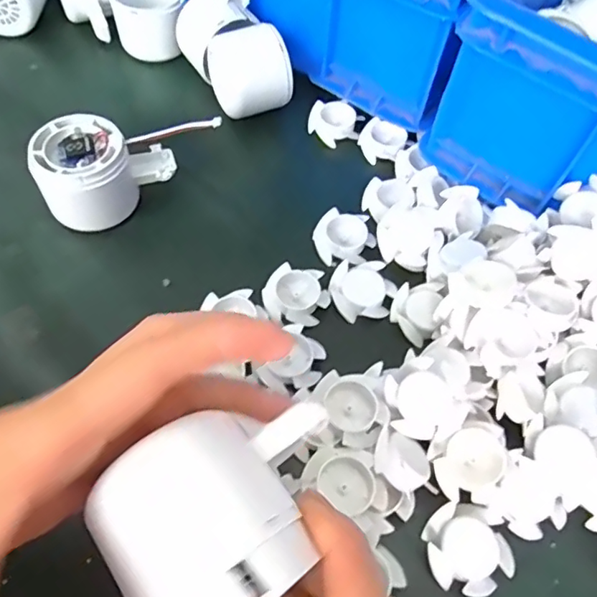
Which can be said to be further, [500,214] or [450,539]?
[500,214]

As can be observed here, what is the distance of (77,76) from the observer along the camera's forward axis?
1.474 feet

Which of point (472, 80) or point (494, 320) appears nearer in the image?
point (494, 320)

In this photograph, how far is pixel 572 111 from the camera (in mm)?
292

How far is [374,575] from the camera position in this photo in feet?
0.537

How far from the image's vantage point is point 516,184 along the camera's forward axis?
0.349m

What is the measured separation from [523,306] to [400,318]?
0.070m

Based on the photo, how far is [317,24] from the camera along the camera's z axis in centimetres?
40.0

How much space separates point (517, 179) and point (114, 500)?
0.998 feet

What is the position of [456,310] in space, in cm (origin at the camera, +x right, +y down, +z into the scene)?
(9.0, 0.7, 30.7)

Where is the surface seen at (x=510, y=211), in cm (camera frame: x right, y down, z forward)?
(13.0, -5.4, 33.1)

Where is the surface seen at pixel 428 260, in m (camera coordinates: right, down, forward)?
(0.082, -0.024, 0.339)

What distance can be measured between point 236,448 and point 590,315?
0.236m

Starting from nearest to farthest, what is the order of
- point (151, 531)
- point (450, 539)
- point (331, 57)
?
point (151, 531) → point (450, 539) → point (331, 57)

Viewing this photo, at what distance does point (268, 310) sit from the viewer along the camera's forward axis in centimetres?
32.7

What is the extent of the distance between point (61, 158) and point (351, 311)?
19.9cm

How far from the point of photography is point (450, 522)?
10.42 inches

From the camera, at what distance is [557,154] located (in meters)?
0.318

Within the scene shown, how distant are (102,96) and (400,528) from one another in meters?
0.404

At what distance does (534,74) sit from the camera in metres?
0.288

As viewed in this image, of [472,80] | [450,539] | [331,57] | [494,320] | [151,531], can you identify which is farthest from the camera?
[331,57]

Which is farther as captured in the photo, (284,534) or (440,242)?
(440,242)

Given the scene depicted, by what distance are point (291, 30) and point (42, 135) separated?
8.28 inches
